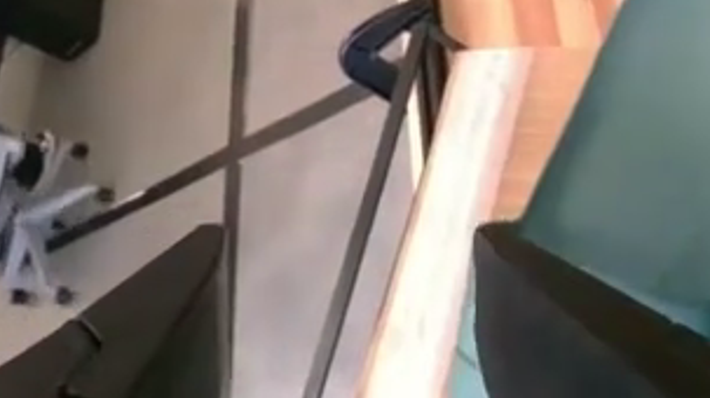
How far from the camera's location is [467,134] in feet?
1.289

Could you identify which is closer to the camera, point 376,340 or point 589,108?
point 589,108

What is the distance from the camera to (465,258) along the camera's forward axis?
0.370m

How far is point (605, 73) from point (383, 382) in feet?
0.588

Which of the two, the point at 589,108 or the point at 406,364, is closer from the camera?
the point at 589,108

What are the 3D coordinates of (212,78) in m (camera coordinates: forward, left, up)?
(2.659, 0.513, 0.431)

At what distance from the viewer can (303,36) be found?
235.2 cm

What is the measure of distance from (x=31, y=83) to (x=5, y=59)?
188mm

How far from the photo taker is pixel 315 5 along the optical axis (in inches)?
92.52

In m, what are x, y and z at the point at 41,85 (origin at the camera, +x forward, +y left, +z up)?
(3.821, 1.646, 0.592)

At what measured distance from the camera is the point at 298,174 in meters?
2.152

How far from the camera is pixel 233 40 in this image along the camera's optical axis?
103.51 inches

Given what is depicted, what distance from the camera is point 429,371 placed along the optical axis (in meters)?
0.366

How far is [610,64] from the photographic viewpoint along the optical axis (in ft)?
1.034

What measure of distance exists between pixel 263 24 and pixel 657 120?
2.339 m

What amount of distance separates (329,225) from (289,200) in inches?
7.88

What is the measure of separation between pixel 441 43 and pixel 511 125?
0.249m

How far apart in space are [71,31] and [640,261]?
360.5 cm

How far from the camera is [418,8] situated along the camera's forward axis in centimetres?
62.4

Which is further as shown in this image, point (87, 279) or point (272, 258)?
point (87, 279)

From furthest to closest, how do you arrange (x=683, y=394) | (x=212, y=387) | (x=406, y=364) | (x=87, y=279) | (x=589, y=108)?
1. (x=87, y=279)
2. (x=406, y=364)
3. (x=589, y=108)
4. (x=212, y=387)
5. (x=683, y=394)

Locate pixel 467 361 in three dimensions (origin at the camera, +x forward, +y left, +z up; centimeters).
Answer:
(30.0, -4.2, -6.1)

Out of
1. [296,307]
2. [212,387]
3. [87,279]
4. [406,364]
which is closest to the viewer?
[212,387]
